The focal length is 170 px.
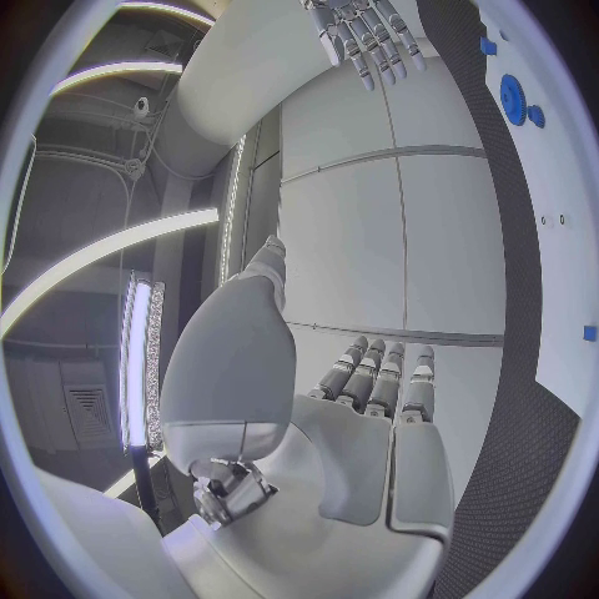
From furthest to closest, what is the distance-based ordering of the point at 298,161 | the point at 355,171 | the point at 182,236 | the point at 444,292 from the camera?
the point at 182,236, the point at 298,161, the point at 355,171, the point at 444,292

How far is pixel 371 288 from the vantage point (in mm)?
842

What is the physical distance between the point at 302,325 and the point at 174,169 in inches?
81.48

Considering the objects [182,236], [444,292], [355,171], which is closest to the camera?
[444,292]

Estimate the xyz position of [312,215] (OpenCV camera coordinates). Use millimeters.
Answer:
(70, -457, 1055)

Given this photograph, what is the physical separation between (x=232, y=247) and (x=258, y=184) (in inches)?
26.89

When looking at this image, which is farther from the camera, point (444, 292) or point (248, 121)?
point (248, 121)

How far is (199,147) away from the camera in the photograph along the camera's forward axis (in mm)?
1354

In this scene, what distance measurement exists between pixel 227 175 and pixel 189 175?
2.009 feet

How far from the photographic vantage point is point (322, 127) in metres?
0.995

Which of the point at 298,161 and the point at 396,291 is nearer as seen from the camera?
the point at 396,291

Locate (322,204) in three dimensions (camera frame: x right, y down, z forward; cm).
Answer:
(13.2, -50.5, 101.4)

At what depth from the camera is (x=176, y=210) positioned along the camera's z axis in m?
1.516

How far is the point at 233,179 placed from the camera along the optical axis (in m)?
1.634

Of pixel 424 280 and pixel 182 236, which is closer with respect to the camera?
pixel 424 280

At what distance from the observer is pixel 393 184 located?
760 mm

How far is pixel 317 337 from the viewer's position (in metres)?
0.997

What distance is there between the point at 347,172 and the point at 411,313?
758mm

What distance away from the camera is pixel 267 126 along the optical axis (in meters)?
1.786

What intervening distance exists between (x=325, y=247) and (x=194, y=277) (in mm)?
1430

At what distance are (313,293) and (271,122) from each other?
2.053m

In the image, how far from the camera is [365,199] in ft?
2.817

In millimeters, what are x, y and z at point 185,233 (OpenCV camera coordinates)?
(-1277, -597, 1538)
